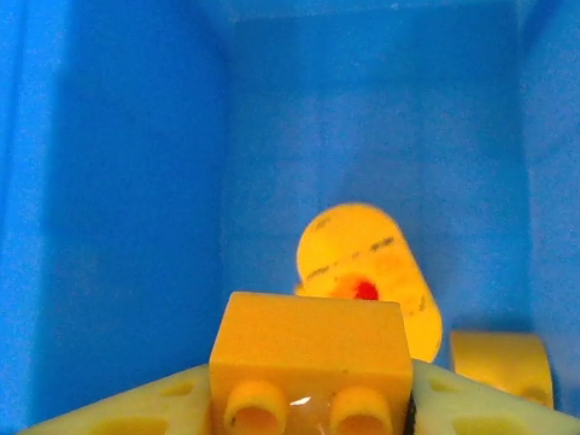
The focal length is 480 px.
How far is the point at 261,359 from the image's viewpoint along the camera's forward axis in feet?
0.241

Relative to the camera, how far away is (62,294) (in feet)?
0.355

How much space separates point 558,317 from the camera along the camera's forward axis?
15.5cm

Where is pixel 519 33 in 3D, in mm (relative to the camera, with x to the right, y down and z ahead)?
(94, -76, 189)

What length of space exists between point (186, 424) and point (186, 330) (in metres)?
0.104

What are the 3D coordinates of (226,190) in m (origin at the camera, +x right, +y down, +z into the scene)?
(-0.028, -0.012, 0.210)

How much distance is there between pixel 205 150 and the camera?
0.191 m

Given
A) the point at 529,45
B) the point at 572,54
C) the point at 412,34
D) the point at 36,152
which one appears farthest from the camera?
the point at 412,34

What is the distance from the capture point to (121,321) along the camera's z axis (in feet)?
0.429

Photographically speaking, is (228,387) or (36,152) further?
(36,152)

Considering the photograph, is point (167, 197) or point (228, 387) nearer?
point (228, 387)

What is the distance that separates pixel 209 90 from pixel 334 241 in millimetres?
83

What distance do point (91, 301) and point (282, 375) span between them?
66mm

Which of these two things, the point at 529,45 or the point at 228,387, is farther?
the point at 529,45

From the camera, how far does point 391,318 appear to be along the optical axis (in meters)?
0.082

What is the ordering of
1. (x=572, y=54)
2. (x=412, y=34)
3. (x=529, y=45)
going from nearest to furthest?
1. (x=572, y=54)
2. (x=529, y=45)
3. (x=412, y=34)

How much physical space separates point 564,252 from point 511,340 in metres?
0.040

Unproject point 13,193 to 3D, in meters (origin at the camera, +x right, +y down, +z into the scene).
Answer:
(-0.059, -0.005, 0.102)

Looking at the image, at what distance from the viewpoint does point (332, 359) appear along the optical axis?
0.241 feet

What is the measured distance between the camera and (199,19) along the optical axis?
0.604ft

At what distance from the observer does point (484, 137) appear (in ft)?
0.629

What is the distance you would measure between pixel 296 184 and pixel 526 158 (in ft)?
0.309
